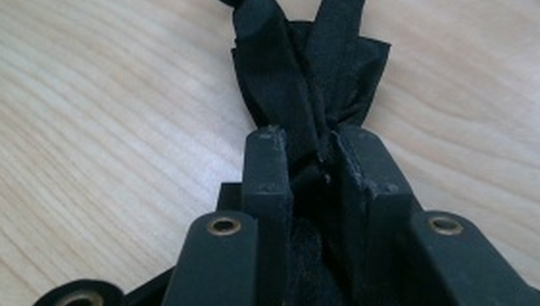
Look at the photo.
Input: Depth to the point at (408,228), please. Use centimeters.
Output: About 6.9 cm.
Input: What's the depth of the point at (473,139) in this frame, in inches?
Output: About 4.8 in.
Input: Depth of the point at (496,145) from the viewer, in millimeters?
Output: About 122 mm.
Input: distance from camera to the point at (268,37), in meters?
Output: About 0.097 m.
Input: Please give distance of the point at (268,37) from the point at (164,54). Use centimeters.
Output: About 6.2 cm.
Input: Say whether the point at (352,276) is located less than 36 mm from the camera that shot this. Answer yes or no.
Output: No.
